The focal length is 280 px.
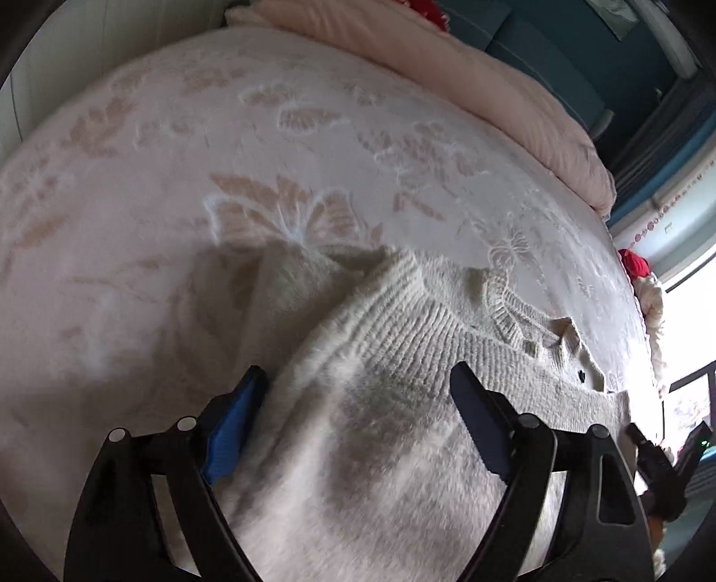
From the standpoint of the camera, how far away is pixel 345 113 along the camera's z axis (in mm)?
301

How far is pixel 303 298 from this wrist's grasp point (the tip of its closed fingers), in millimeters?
49

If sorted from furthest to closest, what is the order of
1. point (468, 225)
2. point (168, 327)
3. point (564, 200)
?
point (564, 200) > point (468, 225) > point (168, 327)

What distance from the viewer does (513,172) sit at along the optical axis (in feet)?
1.606

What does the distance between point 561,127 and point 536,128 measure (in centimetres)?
34.1

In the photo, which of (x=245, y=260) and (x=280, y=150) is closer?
(x=245, y=260)

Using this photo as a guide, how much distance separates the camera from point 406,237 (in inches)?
9.11

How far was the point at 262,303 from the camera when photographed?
148mm

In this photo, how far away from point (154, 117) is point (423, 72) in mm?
664

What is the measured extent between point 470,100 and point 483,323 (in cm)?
72.2

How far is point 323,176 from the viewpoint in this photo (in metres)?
0.225

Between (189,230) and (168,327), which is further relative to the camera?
(189,230)

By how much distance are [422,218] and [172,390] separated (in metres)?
0.244

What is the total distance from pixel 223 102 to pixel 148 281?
0.733ft

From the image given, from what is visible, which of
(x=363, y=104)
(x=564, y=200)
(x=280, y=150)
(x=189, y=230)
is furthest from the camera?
(x=564, y=200)

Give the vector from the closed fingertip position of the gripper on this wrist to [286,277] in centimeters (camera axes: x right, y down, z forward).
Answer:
(-4.1, -4.3, 2.7)

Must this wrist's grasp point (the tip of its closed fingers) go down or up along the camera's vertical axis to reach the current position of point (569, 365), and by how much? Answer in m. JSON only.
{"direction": "down", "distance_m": 0.055}

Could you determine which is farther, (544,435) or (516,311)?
(516,311)

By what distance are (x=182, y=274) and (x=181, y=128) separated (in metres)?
0.161

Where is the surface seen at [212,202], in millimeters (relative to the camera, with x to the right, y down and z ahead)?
(-101, -62, 167)

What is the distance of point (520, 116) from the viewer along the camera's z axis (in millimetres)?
636

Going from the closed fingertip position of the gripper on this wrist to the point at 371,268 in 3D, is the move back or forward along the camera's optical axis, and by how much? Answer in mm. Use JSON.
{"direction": "forward", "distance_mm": 60}

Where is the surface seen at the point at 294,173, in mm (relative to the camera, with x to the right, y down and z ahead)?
(-52, -99, 213)

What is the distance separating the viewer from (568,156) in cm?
76.8

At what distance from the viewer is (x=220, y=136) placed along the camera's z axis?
0.649 feet

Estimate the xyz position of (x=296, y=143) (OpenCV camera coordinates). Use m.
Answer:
(-0.058, -0.142, 0.233)

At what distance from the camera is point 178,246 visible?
0.144 metres
